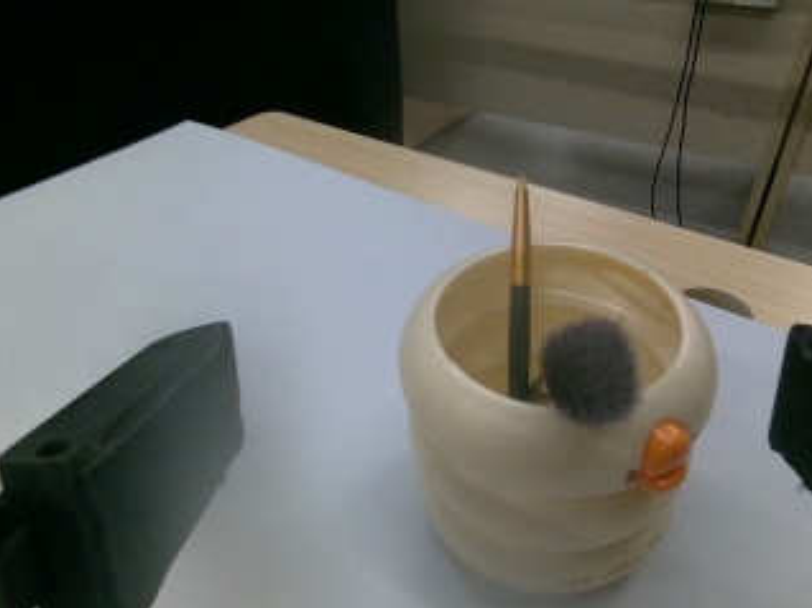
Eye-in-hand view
> Would the makeup brush located at 588,381 go between two walls 1.1 cm apart?
A: No
B: Yes
A: No
> Looking at this photo, what's the depth of the makeup brush located at 588,381?
A: 7 cm
B: 24 cm
C: 4 cm
D: 13 cm
D: 13 cm
